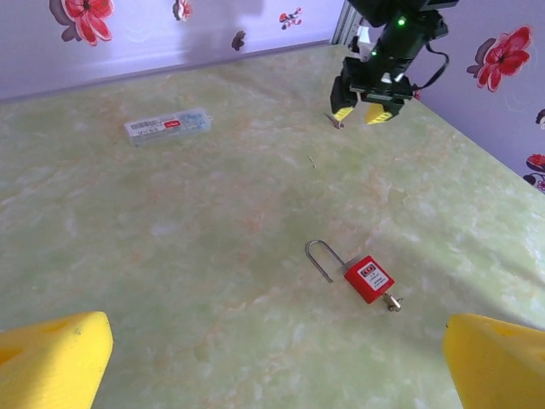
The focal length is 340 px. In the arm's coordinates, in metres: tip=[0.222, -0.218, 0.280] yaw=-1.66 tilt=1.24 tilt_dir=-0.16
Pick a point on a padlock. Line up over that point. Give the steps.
Padlock: pixel (368, 277)
Spot straight below the gripper: below the picture
Error right in the picture ≈ 0.159 m
Error up in the picture ≈ 0.161 m
Picture right, in the arm's axes = (cos(yaw), sin(yaw)) = (cos(-1.66), sin(-1.66)) = (-0.089, -0.996)
Picture up, in the arm's axes = (-sin(yaw), cos(yaw)) = (0.996, -0.089)
Move = error right · picture right + error up · picture up = 0.159 · (-0.089, -0.996) + 0.161 · (0.996, -0.089) = (0.146, -0.173) m
Goal = tip + move = (0.222, -0.218) + (0.146, -0.173) = (0.368, -0.391) m
Distance to move = √(0.146² + (-0.173)²) = 0.226 m
Lined up before moving (within 0.02 m)? 0.226 ≥ 0.02, so no
